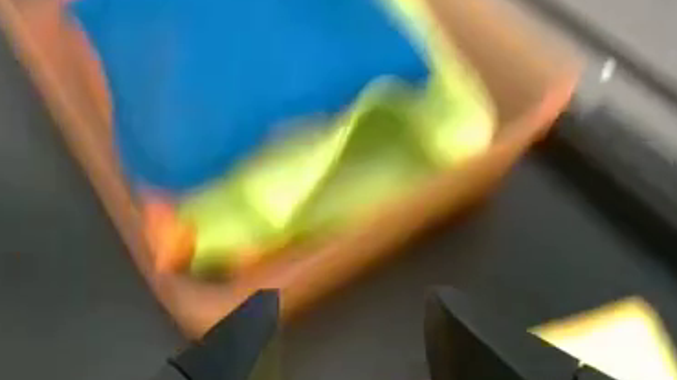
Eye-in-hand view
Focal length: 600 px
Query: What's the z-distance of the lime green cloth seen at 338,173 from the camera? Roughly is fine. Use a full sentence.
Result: Looking through the camera, the lime green cloth seen at 338,173 is about 245 mm away.
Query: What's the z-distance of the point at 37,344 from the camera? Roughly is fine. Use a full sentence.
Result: Looking through the camera, the point at 37,344 is about 231 mm away.
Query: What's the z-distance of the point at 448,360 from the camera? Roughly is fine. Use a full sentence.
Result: Looking through the camera, the point at 448,360 is about 92 mm away.
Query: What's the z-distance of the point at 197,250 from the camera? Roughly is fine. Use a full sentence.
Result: Looking through the camera, the point at 197,250 is about 239 mm away.
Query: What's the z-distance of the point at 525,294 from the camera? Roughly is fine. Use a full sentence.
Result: Looking through the camera, the point at 525,294 is about 272 mm away.
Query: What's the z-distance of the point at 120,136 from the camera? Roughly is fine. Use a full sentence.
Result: Looking through the camera, the point at 120,136 is about 249 mm away.
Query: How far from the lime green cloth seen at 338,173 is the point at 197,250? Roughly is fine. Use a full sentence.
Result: Between the point at 197,250 and the lime green cloth seen at 338,173, the distance is 66 mm.
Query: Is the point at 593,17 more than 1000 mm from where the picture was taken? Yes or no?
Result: Yes.
